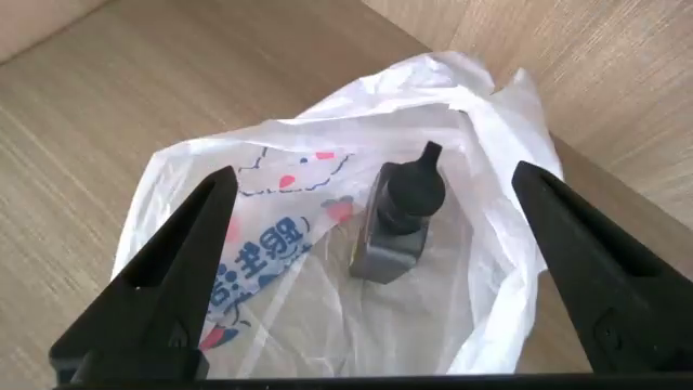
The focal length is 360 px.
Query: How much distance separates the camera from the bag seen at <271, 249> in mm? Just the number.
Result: 286
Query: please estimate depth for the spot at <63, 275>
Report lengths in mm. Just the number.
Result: 273
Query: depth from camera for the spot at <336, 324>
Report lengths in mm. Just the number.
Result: 265
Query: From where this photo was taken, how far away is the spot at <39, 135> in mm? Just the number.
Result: 308
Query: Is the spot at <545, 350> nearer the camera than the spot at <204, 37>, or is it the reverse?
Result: spot at <545, 350>
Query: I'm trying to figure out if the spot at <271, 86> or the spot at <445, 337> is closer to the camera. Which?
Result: spot at <445, 337>
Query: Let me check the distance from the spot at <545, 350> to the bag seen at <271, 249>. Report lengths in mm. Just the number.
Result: 242
